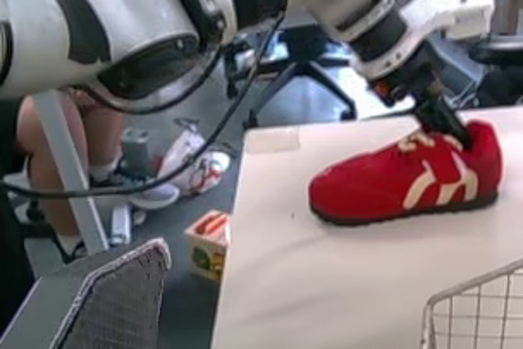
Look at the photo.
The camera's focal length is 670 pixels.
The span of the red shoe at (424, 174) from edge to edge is 6.2 cm.
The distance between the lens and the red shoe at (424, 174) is 53.8 cm.
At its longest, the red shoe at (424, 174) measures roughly 16.0 cm.
